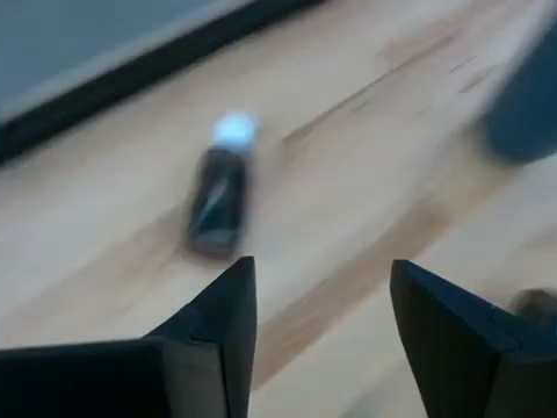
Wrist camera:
Query: i need the depth for pixel [304, 69]
Result: Approximately 31.8 cm
Query: From pixel [80, 141], how far is pixel [22, 69]?
Result: Approximately 8.1 cm
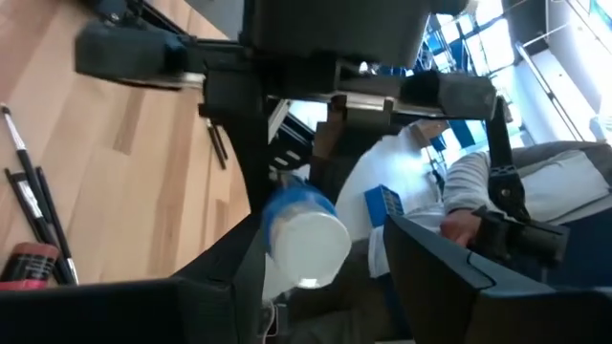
Query: i need the depth for pixel [233, 200]
Result: Approximately 55.2 cm
Query: From pixel [252, 166], how far is pixel [233, 200]?
Result: Approximately 42.2 cm
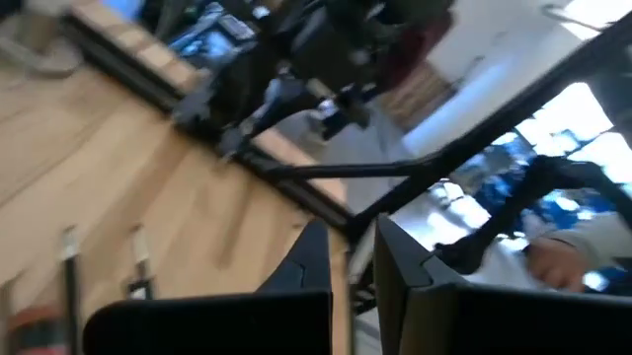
Query: i need the depth for pixel [192, 170]
Result: Approximately 51.2 cm
Query: From pixel [316, 170], how far is pixel [153, 187]?
Result: Approximately 27.9 cm
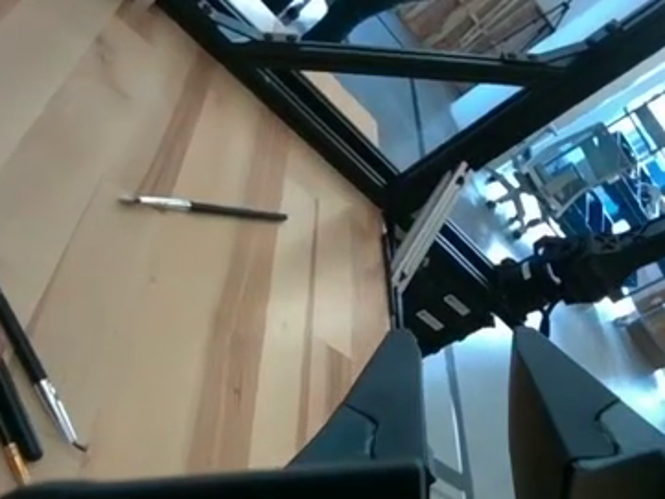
Query: i need the depth for pixel [373, 420]
Result: Approximately 7.0 cm
Query: From pixel [220, 212], how far is pixel [649, 361]?
Result: Approximately 513.6 cm
